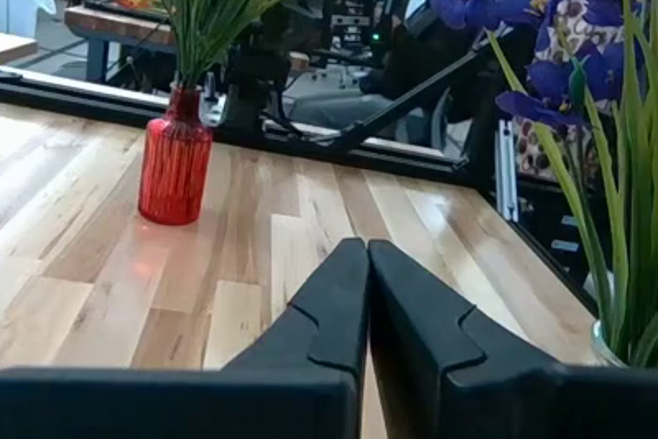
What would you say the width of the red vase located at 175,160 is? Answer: I'd put it at 5.9 cm.
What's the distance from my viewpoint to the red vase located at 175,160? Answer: About 48.0 cm.
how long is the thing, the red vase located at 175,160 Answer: I'd guess 12.7 cm.
